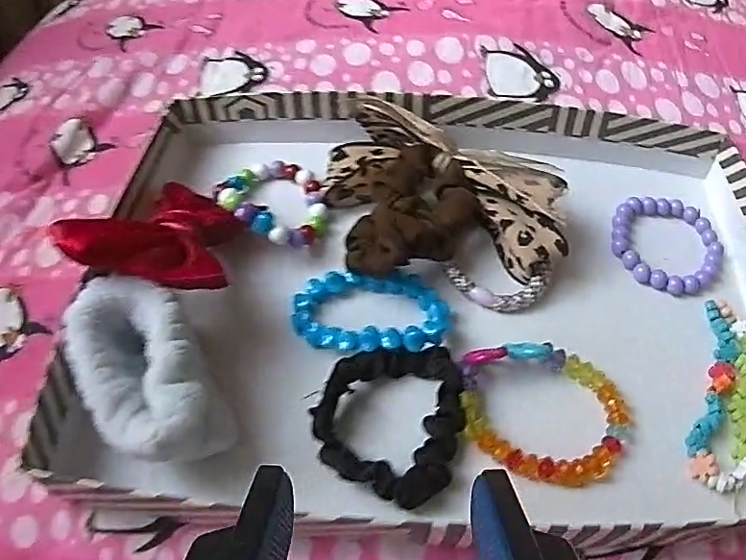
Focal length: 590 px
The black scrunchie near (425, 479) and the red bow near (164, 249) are 0.137 m apart.
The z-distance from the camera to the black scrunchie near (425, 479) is 0.213 m.
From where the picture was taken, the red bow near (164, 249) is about 0.227 m away.
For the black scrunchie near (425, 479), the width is 0.058 m.
